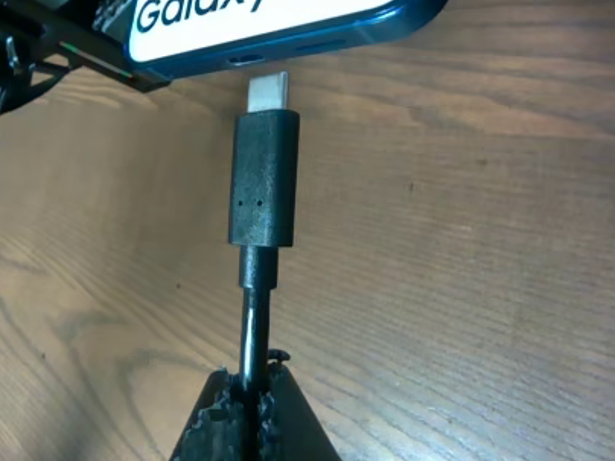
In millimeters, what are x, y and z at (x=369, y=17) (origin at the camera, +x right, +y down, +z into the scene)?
(9, -32, 77)

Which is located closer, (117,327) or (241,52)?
(241,52)

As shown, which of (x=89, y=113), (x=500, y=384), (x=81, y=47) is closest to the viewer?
(x=81, y=47)

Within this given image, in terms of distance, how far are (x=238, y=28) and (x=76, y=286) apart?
0.40 metres

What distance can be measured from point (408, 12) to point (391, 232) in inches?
8.40

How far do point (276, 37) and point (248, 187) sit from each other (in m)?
0.03

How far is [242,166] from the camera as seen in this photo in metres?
0.09

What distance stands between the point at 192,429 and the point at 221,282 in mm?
273

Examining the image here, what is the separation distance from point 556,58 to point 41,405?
0.45m

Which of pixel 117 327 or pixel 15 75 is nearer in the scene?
pixel 15 75

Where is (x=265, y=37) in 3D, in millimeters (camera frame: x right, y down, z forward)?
(-8, -34, 86)

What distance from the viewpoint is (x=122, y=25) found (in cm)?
13.5

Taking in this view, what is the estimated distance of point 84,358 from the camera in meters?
0.39

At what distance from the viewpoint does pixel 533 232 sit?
0.25 meters

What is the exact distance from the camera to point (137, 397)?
1.146ft

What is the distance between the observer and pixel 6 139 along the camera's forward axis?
0.60 m

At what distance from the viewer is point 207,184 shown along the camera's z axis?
372 mm

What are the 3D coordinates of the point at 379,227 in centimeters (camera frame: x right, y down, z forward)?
(4.0, -0.2, 28.9)

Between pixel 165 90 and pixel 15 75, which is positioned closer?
pixel 15 75

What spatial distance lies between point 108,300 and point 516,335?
1.000ft

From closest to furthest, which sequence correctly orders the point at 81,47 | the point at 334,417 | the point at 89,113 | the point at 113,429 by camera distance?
the point at 81,47 < the point at 334,417 < the point at 113,429 < the point at 89,113

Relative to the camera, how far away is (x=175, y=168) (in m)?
0.40

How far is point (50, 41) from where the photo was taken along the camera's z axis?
5.66 inches
